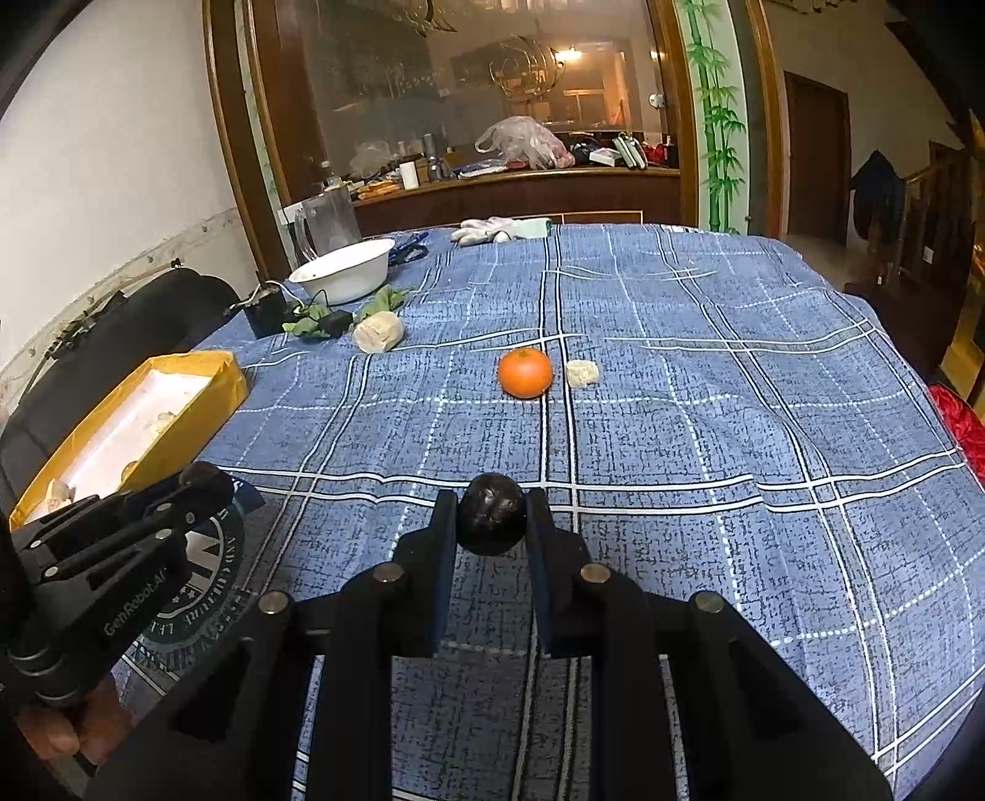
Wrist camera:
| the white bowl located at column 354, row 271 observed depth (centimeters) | 41.9 |
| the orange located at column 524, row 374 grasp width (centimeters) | 3.5 |
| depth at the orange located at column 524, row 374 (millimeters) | 236 |
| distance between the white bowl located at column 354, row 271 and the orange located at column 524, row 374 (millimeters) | 297 |
